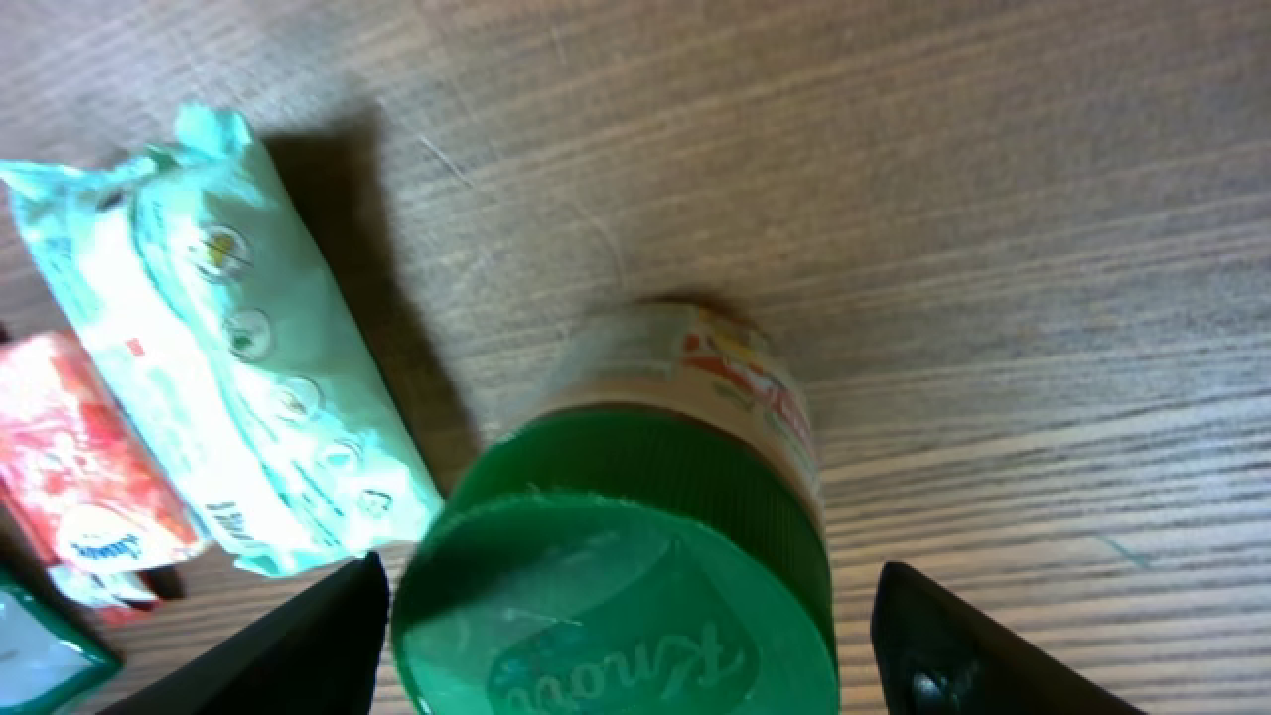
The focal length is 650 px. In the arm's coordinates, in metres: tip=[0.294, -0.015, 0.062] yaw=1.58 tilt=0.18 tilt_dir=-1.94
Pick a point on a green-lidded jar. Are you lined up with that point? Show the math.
Green-lidded jar: at (745, 400)
Going straight down, the gripper lands at: (628, 592)
Offset right in the image: about 0.016 m
Offset up in the image: about 0.019 m
Image right, in the arm's axes = (cos(yaw), sin(yaw)) = (cos(1.58), sin(1.58)) = (-0.009, 1.000)
Image up, in the arm's axes = (-sin(yaw), cos(yaw)) = (-1.000, -0.009)
Move = offset right * image right + offset up * image up = 0.016 * (-0.009, 1.000) + 0.019 * (-1.000, -0.009) = (-0.019, 0.016) m
Goal = tip + move = (0.294, -0.015) + (-0.019, 0.016) = (0.275, 0.001) m
Length of the move = sqrt((-0.019)^2 + 0.016^2) = 0.025 m
Lined up (within 0.02 m)? 0.025 >= 0.02, so no
